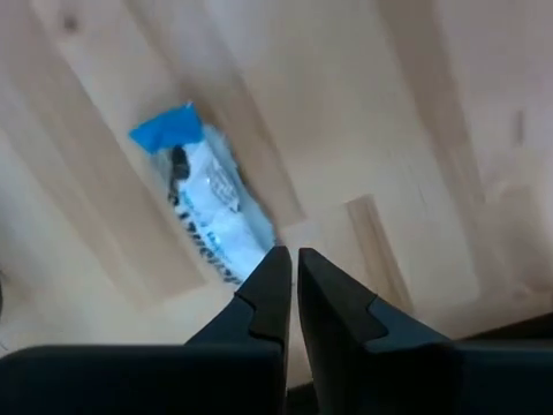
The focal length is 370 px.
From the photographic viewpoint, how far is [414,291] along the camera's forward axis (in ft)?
0.591

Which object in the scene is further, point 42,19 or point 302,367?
point 302,367

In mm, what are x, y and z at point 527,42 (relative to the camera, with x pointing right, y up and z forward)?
(89, 59, 134)

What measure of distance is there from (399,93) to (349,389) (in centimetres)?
11.2

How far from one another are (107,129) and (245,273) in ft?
0.270

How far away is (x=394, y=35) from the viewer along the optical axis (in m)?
0.134

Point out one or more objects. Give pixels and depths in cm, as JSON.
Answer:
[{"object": "light-blue-and-white candy bar", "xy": [205, 197], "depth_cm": 14.4}]

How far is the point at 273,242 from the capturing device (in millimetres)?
164

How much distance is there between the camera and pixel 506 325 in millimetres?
187

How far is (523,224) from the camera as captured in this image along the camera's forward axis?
164 mm

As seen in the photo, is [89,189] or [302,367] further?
[302,367]

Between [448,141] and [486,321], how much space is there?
96 mm

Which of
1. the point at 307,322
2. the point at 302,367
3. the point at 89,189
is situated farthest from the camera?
the point at 302,367

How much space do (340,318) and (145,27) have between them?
0.406ft

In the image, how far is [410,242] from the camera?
16.9 cm

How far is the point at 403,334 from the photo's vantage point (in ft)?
0.205

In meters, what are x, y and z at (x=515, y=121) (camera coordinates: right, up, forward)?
(0.092, 0.033, 0.146)

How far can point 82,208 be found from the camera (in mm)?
167
